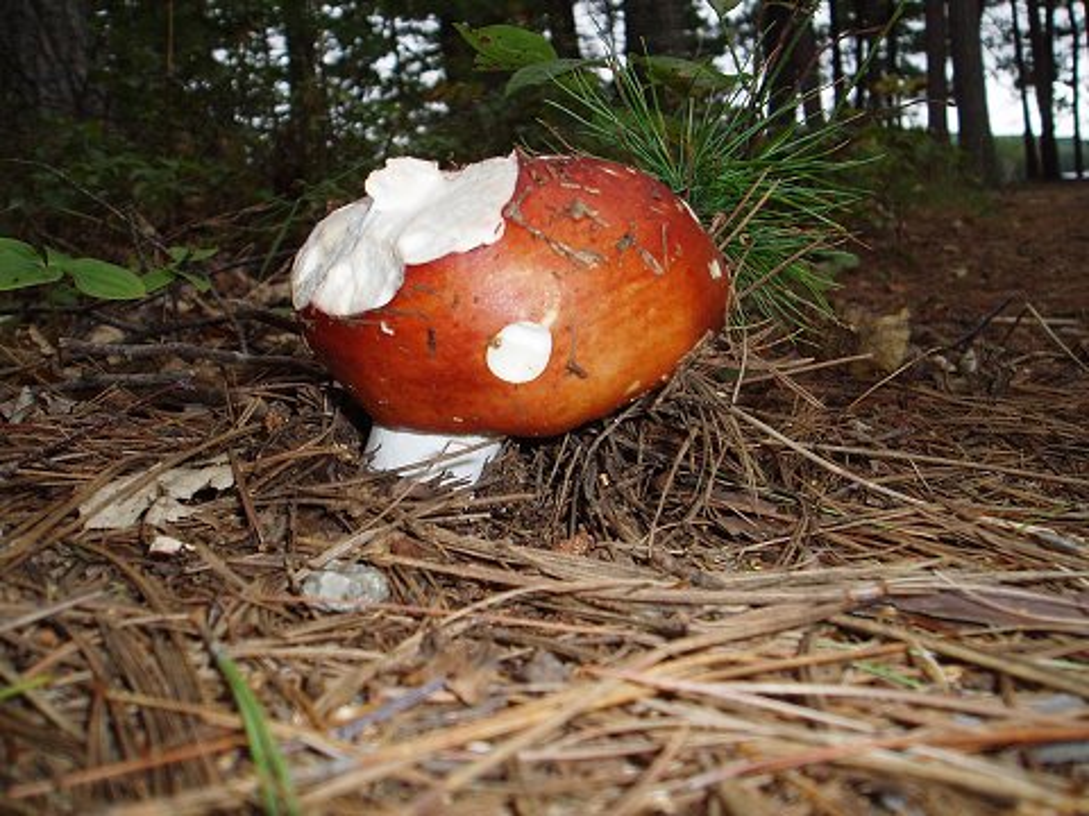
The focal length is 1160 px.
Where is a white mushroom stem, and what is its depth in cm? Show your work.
Pixel: (432, 454)
Endpoints: (366, 449), (495, 456)
Size in the image = √((495 − 366)² + (456 − 449)²) = 129 px
Actual size ≈ 3.5 cm
Distance = focal length × actual size / size in the image = 1160 × 3.5 / 129 = 31.5 cm
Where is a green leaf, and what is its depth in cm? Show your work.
Pixel: (507, 46)
Endpoints: (459, 32), (559, 55)
Size in the image = √((559 − 459)² + (55 − 32)²) = 103 px
Actual size ≈ 3.2 cm
Distance = focal length × actual size / size in the image = 1160 × 3.2 / 103 = 36.0 cm
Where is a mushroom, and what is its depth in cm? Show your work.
Pixel: (502, 300)
Endpoints: (307, 336), (724, 264)
Size in the image = √((724 − 307)² + (336 − 264)²) = 423 px
Actual size ≈ 10.5 cm
Distance = focal length × actual size / size in the image = 1160 × 10.5 / 423 = 28.8 cm
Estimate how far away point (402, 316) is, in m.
0.283
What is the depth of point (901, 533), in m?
0.307
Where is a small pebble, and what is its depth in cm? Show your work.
Pixel: (345, 585)
Endpoints: (302, 585), (389, 585)
Size in the image = 389 − 302 = 87 px
Actual size ≈ 2.0 cm
Distance = focal length × actual size / size in the image = 1160 × 2.0 / 87 = 26.7 cm
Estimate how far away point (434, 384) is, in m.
0.289
